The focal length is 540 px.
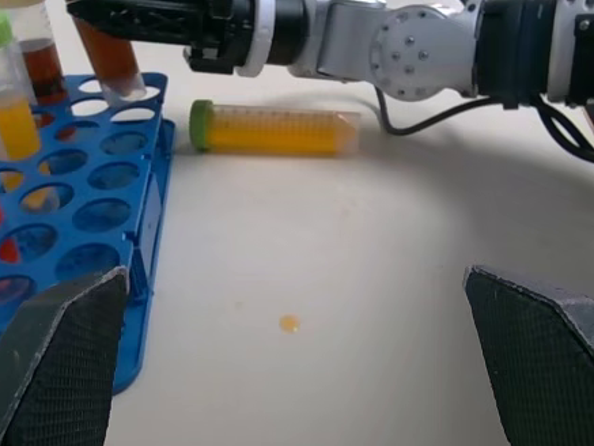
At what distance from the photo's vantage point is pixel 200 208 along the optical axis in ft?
1.063

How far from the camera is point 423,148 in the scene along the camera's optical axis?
0.379 meters

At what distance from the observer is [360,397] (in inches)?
8.69

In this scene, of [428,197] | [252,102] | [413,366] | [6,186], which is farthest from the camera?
[252,102]

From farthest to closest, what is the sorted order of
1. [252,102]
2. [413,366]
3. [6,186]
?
[252,102], [6,186], [413,366]

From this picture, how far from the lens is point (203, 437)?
0.205 metres

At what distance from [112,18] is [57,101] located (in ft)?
0.257

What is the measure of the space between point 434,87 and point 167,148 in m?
0.181

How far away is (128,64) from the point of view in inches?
13.06

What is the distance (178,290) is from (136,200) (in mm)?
50

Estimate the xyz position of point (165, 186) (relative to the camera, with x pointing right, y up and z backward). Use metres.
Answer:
(-0.084, 0.023, -0.339)

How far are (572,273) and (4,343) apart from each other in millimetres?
283

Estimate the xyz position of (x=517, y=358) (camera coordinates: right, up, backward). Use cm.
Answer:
(3.5, -2.2, -8.8)

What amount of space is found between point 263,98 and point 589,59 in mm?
230

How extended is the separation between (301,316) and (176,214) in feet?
0.362

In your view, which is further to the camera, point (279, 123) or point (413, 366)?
point (279, 123)

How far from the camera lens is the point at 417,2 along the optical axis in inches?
13.91

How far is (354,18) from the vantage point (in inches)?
13.67

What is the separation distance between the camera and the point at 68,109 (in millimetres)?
339

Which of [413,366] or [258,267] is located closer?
[413,366]

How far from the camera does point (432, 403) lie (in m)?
0.219

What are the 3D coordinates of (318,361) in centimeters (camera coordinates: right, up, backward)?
(0.9, -6.1, -23.6)
